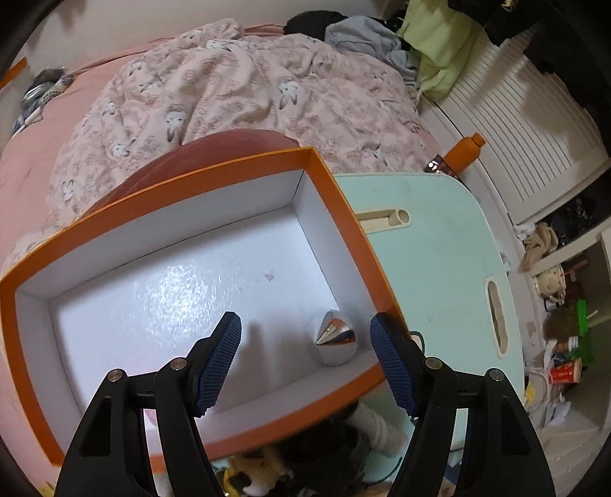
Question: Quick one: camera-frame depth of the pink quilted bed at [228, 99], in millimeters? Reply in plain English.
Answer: The pink quilted bed at [228, 99] lies at roughly 329 millimeters from the camera.

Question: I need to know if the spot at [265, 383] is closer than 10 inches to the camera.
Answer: Yes.

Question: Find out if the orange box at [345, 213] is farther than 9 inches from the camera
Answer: No.

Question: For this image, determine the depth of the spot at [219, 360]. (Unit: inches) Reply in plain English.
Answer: The spot at [219, 360] is at a depth of 3.2 inches.

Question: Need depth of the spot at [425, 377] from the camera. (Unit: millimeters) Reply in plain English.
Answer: The range from the camera to the spot at [425, 377] is 64 millimeters.

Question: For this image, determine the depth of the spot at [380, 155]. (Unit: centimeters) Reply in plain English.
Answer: From the lens, the spot at [380, 155] is about 48.1 centimeters away.

